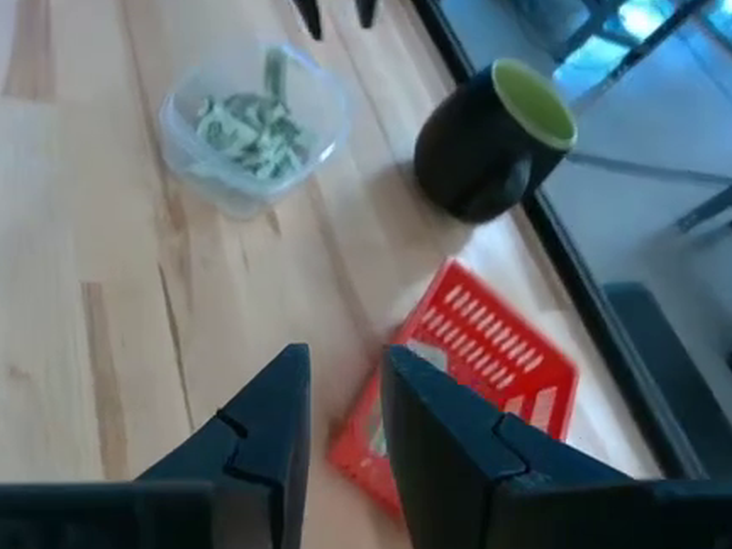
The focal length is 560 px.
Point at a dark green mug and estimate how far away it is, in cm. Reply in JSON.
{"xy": [499, 131], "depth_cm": 39.3}
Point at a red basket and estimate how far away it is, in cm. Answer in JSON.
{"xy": [465, 331], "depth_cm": 37.1}
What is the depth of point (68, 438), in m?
0.253
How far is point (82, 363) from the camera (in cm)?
27.2
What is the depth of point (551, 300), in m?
0.474
